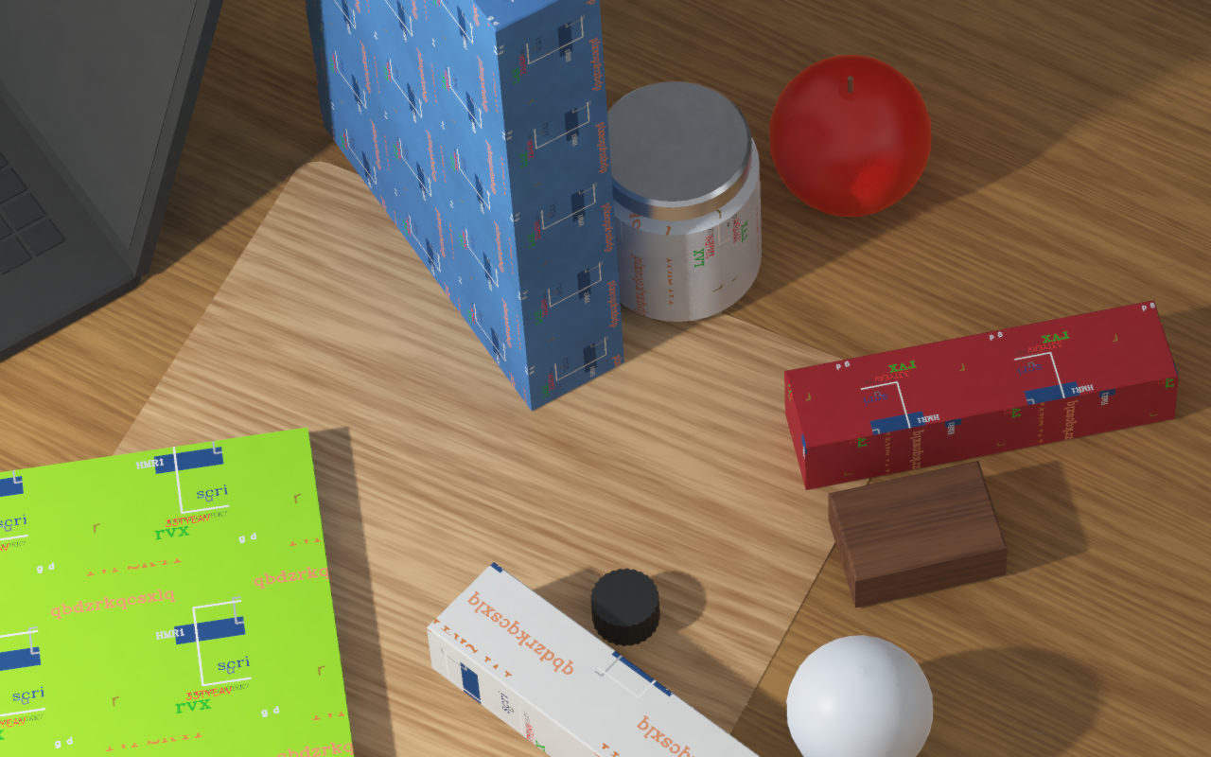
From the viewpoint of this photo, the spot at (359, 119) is 250 centimeters away.
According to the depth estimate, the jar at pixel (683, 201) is 241 centimeters from the camera.
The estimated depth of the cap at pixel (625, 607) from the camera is 238 centimeters.
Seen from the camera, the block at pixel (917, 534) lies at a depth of 239 centimeters.
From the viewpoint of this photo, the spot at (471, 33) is 225 centimeters away.
